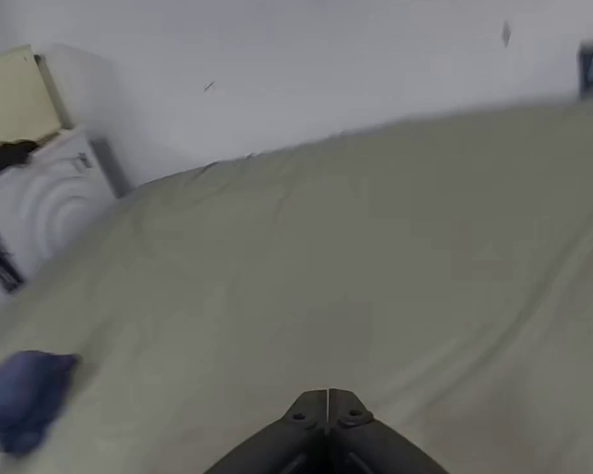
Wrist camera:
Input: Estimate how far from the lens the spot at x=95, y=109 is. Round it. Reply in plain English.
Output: The z-distance from the camera to the spot at x=95, y=109 is 1.42 m.
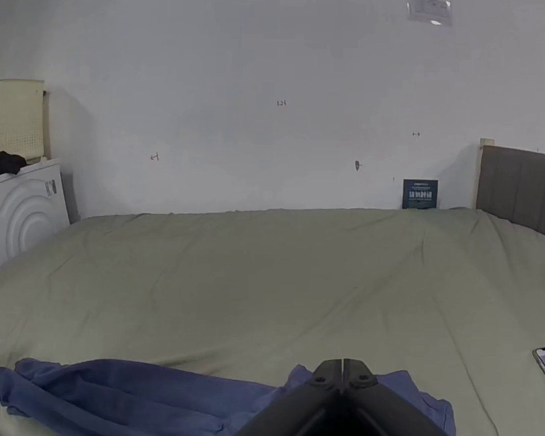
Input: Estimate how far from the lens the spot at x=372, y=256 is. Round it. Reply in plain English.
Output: The z-distance from the camera to the spot at x=372, y=256 is 0.69 m.
